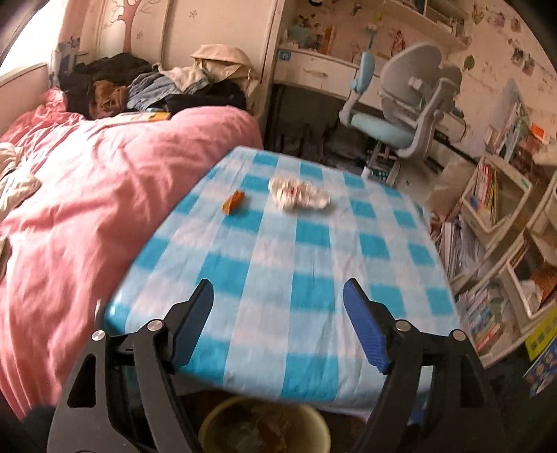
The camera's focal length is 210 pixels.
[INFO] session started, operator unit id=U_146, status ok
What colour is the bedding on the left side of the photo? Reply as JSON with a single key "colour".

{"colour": "pink"}

Find the depth of the spot at pixel 399,202. Use centimeters.

roughly 47 cm

Tell me if the blue-and-white checked plastic tablecloth @ 279,261 is nearer to the camera than 10 cm.

no

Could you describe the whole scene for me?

This is a lived-in bedroom with a checked cloth in the middle holding a small orange-brown item and a crumpled pale one. A bed with pink covers and a pile of clothes is on the left, while a desk and office chair stand at the back and shelves of books line the right. Two dark gripper fingers reach in from the bottom of the view.

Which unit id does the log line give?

The unit id is U_146.

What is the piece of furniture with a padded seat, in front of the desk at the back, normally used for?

It is normally used for sitting on while working at a desk.

Looking at this photo, what's the depth of the spot at pixel 354,93, in centimeters?

roughly 69 cm

